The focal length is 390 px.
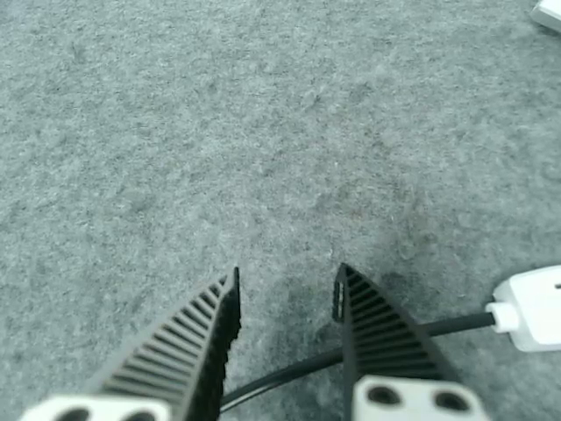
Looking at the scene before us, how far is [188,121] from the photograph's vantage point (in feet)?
0.804

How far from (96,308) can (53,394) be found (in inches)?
1.54

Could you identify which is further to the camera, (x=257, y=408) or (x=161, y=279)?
(x=161, y=279)

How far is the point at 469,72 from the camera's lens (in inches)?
9.81

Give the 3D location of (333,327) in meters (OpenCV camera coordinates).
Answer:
(0.024, 0.052, 0.177)

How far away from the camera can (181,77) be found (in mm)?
266

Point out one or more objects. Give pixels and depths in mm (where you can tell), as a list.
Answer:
- black cord (289, 373)
- white outlet socket (535, 307): 149 mm

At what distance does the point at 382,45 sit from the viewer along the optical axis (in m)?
0.268

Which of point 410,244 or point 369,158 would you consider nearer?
point 410,244

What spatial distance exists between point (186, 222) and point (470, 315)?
0.470 feet

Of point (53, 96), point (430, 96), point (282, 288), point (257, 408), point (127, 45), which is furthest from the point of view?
point (127, 45)

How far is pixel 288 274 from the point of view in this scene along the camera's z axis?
0.626ft

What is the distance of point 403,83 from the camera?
24.8 centimetres

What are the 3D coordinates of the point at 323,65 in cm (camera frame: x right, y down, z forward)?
(3.0, -9.6, 26.2)

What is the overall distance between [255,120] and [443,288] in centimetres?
14.1

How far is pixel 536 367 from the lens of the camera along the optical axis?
162mm

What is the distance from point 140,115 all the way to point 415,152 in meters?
0.169

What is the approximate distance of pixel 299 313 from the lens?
0.181 metres
